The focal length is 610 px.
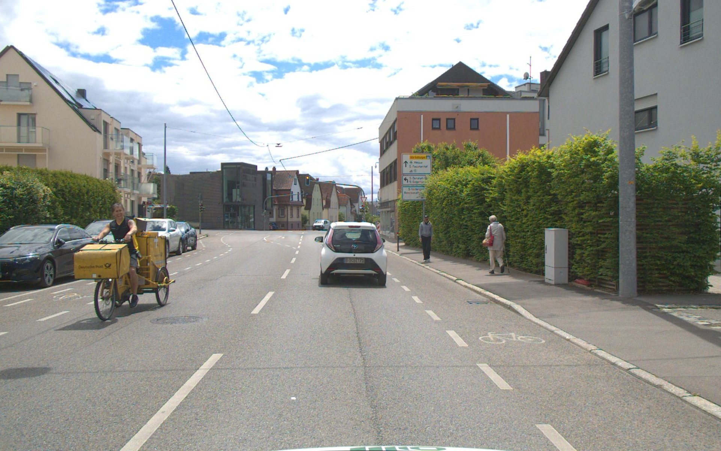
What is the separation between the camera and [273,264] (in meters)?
21.4

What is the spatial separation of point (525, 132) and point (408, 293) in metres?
37.2

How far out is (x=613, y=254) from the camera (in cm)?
1179

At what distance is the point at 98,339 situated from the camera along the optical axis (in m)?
7.97

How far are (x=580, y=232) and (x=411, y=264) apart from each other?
9.67 metres

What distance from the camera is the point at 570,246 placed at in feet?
44.9

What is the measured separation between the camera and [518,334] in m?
8.44

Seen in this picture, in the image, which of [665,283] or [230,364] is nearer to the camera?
[230,364]

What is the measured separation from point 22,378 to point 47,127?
41.9 m

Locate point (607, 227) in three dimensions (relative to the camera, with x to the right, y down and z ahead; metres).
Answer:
(4.86, 0.11, 12.23)

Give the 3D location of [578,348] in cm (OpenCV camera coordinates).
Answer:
(265, 150, 757)

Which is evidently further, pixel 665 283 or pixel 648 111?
pixel 648 111

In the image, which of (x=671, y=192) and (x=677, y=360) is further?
(x=671, y=192)

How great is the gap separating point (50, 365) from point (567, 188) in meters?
10.8

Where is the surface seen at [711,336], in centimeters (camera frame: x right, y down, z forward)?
(448, 142, 788)

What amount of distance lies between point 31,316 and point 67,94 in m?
43.3

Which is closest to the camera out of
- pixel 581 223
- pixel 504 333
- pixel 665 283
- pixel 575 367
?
pixel 575 367

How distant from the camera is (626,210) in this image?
439 inches

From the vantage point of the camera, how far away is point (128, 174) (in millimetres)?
54314

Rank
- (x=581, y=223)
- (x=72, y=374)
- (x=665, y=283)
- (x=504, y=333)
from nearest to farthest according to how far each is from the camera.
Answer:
(x=72, y=374), (x=504, y=333), (x=665, y=283), (x=581, y=223)

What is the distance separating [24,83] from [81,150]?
577 centimetres

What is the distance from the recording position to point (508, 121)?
156 feet

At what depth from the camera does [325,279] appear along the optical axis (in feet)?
46.3
